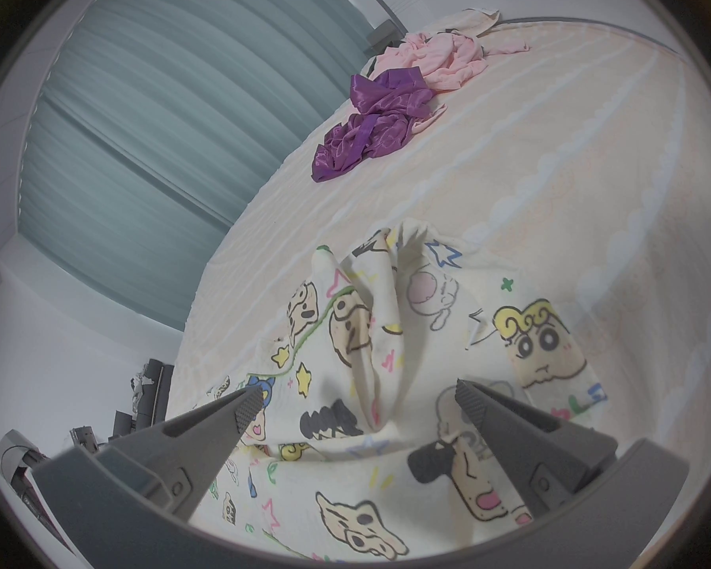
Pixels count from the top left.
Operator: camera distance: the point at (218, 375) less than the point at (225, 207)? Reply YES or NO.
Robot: YES
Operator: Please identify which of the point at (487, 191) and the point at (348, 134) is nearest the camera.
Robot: The point at (487, 191)
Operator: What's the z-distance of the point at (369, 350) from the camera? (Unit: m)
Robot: About 0.105 metres
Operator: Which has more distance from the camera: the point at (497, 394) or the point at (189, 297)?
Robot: The point at (189, 297)
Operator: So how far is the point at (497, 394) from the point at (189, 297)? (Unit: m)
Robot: About 2.396 metres
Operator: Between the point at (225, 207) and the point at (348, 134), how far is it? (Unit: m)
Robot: About 1.472 metres
